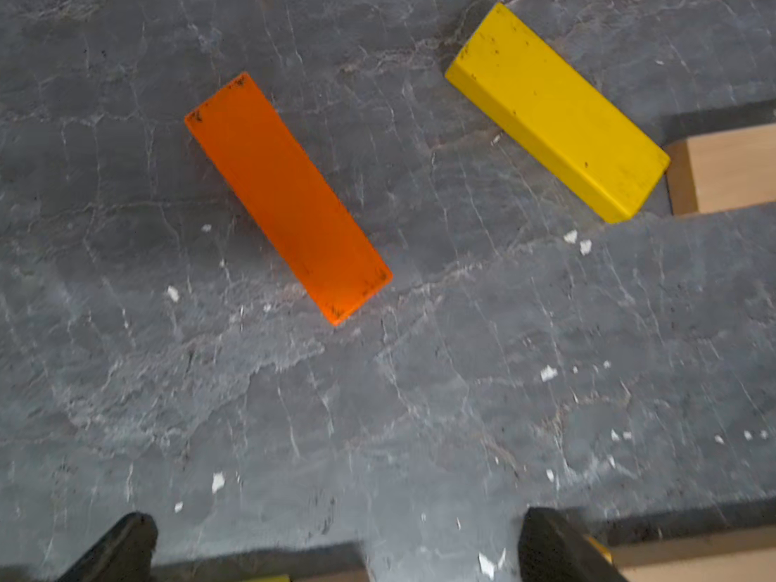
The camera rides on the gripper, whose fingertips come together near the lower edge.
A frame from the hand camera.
Q1. From the wrist cam's point of view, where is the orange block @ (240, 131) relative to the gripper's aim, horizontally and vertically? Answer in a sentence.
A1. The in-plane displacement between the gripper axis and the orange block amounts to 3.5 centimeters to the left and 5.6 centimeters up.

